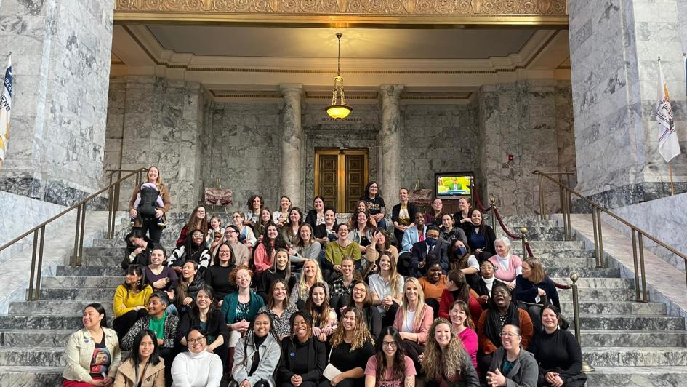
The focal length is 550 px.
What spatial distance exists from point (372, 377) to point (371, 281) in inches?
59.2

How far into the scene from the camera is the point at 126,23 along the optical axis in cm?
1205

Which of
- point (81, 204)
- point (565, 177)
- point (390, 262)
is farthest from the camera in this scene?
point (565, 177)

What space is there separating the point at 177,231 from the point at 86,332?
14.4ft

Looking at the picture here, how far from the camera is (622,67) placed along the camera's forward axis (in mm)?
8992

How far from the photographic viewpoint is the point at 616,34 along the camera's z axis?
923 cm

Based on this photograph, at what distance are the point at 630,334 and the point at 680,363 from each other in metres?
0.52

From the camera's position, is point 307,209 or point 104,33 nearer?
point 104,33

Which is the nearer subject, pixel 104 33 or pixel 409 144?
pixel 104 33

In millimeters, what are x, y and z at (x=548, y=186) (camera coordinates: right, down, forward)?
(5731, -193, 15430)

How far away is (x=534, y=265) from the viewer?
5691mm

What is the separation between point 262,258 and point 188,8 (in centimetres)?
753

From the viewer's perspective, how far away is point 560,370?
15.6 feet

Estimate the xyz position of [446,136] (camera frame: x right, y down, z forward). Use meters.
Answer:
(3.32, -1.83, 17.73)

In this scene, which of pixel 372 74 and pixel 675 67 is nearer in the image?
pixel 675 67

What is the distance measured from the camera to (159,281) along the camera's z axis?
592 cm

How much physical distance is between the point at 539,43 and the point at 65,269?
482 inches

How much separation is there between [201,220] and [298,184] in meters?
8.61

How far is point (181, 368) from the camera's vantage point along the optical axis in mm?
4684

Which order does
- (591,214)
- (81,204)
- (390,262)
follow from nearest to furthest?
(390,262) → (81,204) → (591,214)

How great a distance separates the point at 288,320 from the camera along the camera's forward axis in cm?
538

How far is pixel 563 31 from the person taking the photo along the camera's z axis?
43.6 ft

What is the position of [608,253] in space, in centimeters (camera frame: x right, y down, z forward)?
(371, 84, 772)
